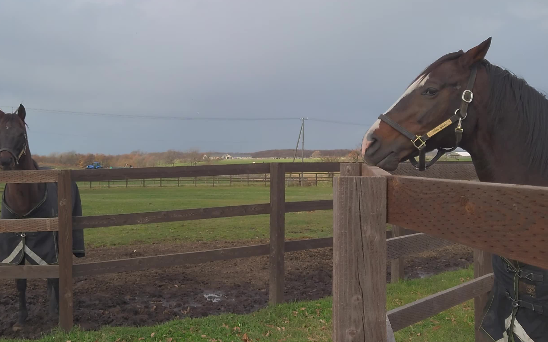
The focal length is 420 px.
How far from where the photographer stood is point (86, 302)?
5.44m

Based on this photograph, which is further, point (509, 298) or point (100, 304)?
point (100, 304)

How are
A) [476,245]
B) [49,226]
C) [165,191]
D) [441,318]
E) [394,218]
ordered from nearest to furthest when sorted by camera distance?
1. [476,245]
2. [394,218]
3. [49,226]
4. [441,318]
5. [165,191]

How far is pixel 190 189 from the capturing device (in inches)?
1288

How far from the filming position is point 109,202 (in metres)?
20.0

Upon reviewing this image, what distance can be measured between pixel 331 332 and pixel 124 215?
8.77 ft

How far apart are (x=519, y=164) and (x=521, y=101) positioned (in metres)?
0.37

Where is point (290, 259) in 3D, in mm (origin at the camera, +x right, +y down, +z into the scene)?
(317, 1783, 8475)

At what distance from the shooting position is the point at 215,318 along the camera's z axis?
15.8 feet

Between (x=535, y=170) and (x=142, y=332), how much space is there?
3.84 m

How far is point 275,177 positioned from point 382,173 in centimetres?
365

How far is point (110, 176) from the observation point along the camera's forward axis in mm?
4553

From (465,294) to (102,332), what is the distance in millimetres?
3522

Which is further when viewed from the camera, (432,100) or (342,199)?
(432,100)

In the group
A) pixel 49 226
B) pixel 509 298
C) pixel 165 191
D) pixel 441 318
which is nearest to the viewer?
pixel 509 298

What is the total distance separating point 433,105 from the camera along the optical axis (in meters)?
2.65

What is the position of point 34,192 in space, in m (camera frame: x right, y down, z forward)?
(-2.84, 0.26, 4.74)

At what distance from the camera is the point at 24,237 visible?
4585 mm

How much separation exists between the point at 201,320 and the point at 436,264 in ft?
17.6

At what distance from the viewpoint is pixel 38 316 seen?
4.88m

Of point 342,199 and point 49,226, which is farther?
point 49,226

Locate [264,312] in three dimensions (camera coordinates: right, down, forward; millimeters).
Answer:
(-131, 1734, 5144)

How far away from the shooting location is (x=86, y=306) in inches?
208
